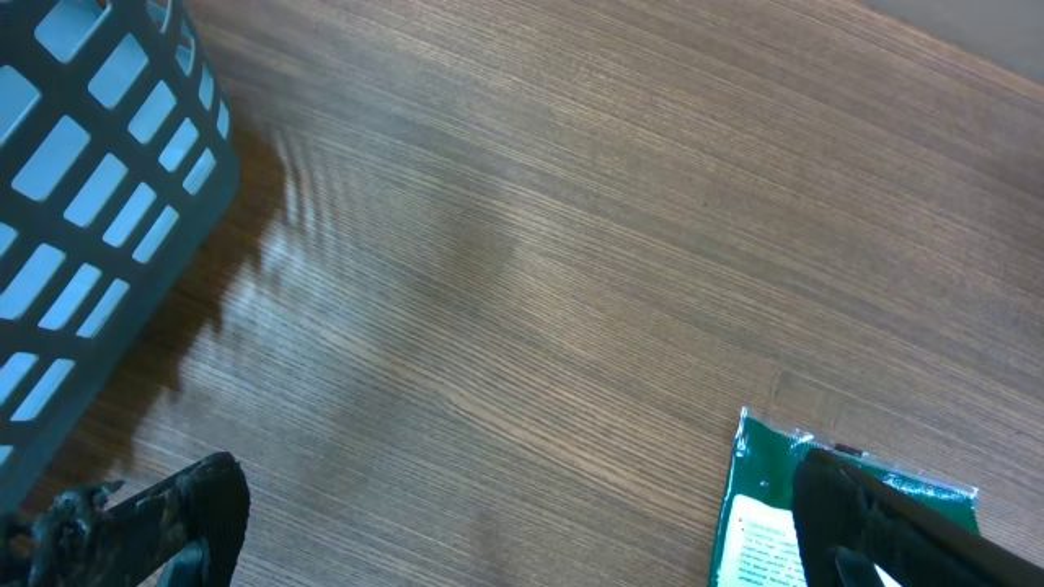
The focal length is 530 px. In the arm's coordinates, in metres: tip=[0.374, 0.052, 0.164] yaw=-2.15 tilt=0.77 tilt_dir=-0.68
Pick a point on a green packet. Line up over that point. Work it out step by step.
Green packet: pixel (756, 560)
Where the gripper would land: (485, 468)
Gap right in the picture: about 0.135 m
Gap up in the picture: about -0.042 m
Picture right, in the arm's axes = (cos(yaw), sin(yaw)) = (cos(-2.15), sin(-2.15)) = (-0.547, -0.837)
Picture up, in the arm's axes = (-sin(yaw), cos(yaw)) = (0.837, -0.547)
Move = gap right * picture right + gap up * picture up = 0.135 * (-0.547, -0.837) + (-0.042) * (0.837, -0.547) = (-0.109, -0.090) m
New position = tip + move = (0.374, 0.052) + (-0.109, -0.090) = (0.265, -0.038) m
Length of the move = sqrt((-0.109)^2 + (-0.090)^2) = 0.141 m
Already lined up (within 0.02 m)? 0.141 >= 0.02, so no
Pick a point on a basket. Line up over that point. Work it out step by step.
Basket: pixel (118, 157)
Where the gripper would land: (485, 468)
Gap right in the picture: about -0.137 m
Gap up in the picture: about 0.104 m
Picture right, in the arm's axes = (cos(yaw), sin(yaw)) = (cos(-2.15), sin(-2.15)) = (-0.547, -0.837)
Picture up, in the arm's axes = (-sin(yaw), cos(yaw)) = (0.837, -0.547)
Move = gap right * picture right + gap up * picture up = -0.137 * (-0.547, -0.837) + 0.104 * (0.837, -0.547) = (0.162, 0.058) m
New position = tip + move = (0.374, 0.052) + (0.162, 0.058) = (0.536, 0.110) m
Length of the move = sqrt(0.162^2 + 0.058^2) = 0.172 m
Already lined up (within 0.02 m)? 0.172 >= 0.02, so no
